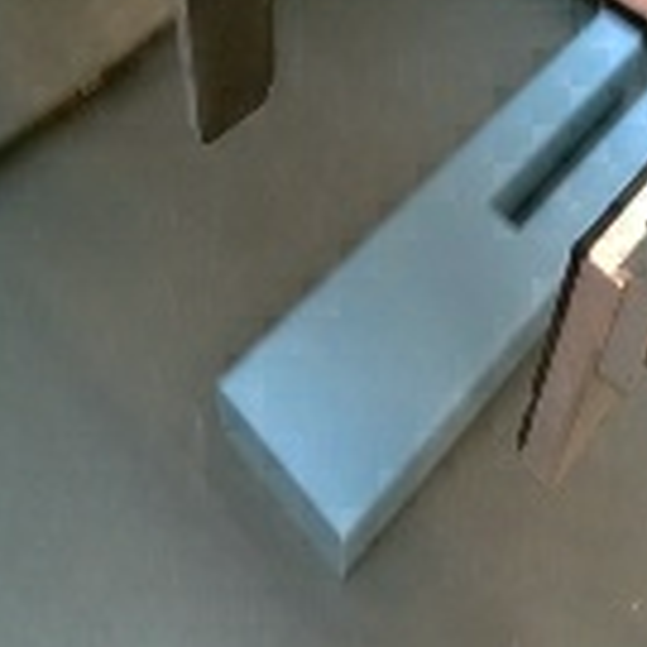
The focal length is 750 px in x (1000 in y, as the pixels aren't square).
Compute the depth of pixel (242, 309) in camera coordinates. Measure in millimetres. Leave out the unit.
193

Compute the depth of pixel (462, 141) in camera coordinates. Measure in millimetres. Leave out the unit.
225

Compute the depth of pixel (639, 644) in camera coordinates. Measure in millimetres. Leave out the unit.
151

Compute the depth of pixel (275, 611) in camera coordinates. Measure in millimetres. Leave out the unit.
154

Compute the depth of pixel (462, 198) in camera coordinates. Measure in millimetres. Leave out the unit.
192

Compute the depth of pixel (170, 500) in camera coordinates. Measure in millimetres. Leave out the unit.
166

